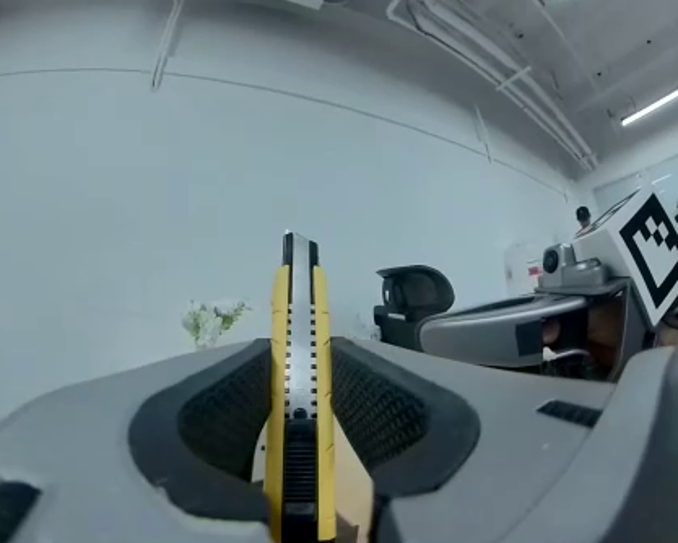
Question: I want to know how far pixel [204, 39] is from the camera. Measure in feet.
Answer: 2.8 feet

Question: Tell me the distance from the camera to pixel [470, 106]. Measure in feet.
Answer: 6.4 feet

Question: Camera distance of pixel [168, 291]? Measure in feet.
Answer: 2.7 feet

Question: Give me the depth of pixel [516, 187]. Measure in feet.
Answer: 7.0 feet

Question: Say whether pixel [340, 44] is located less than 8.2 feet from the camera that shot this.
Answer: Yep

Question: how far away is pixel [485, 101] from the camera in this shot
Measure in feet.
Answer: 7.1 feet

Question: Estimate the distance between the camera and pixel [345, 161]. Measure in feet.
Answer: 4.0 feet

Question: How far is it from pixel [345, 161] over to pixel [470, 106]? Measure in feet.
Answer: 5.8 feet

